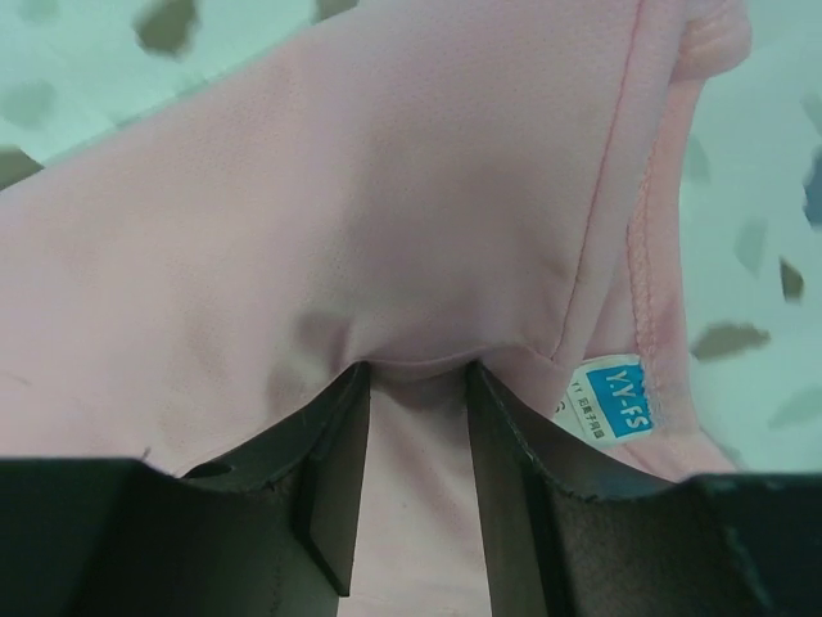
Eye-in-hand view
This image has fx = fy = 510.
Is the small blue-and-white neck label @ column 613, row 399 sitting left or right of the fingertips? right
